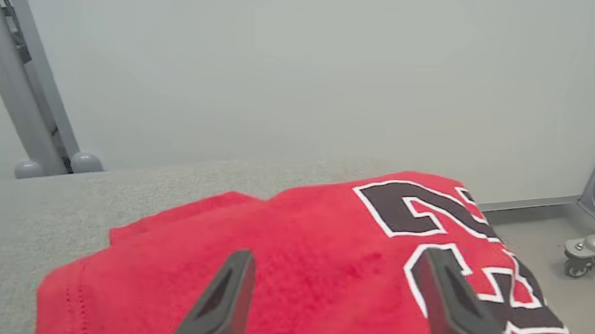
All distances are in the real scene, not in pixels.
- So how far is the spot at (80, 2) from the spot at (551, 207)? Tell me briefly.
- Roughly 944 mm.
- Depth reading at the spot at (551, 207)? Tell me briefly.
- The depth is 876 mm.
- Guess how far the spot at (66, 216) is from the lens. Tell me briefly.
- That's 295 mm.
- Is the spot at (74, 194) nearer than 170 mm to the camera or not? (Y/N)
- N
